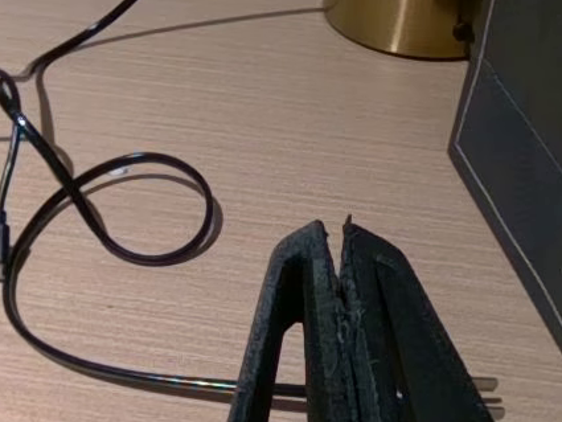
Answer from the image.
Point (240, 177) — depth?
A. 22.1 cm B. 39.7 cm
B
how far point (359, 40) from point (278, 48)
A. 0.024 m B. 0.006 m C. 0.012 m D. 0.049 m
D
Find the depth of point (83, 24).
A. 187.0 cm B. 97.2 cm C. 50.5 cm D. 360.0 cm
C
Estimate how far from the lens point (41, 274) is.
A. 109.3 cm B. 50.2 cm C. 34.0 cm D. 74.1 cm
C
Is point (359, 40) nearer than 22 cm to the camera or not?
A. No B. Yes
A
